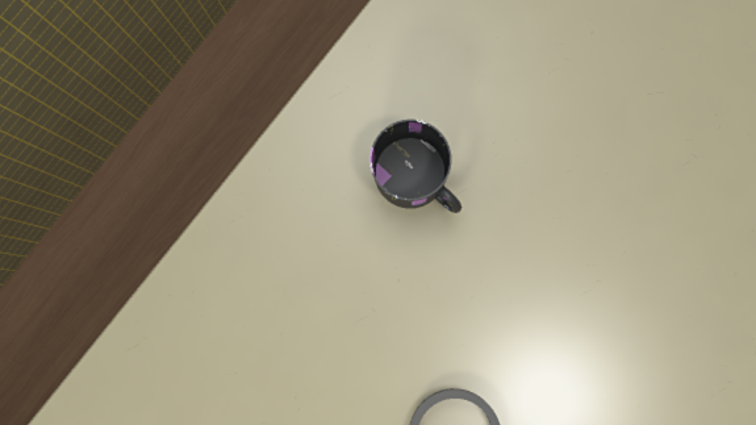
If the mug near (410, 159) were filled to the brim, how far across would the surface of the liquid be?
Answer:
75 millimetres.
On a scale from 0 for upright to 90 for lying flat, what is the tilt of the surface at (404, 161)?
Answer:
90°.
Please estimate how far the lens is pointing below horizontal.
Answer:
84°.
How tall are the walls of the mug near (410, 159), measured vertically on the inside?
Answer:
94 millimetres.
